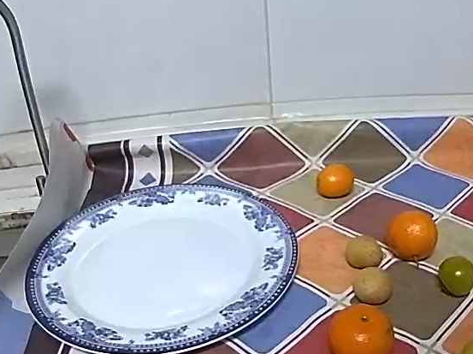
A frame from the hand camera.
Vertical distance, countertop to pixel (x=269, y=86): 78 millimetres
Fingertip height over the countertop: 157 millimetres
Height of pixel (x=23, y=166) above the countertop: 22 millimetres
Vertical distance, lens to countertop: 257 millimetres
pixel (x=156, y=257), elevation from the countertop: 0 millimetres
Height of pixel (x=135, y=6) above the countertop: 178 millimetres
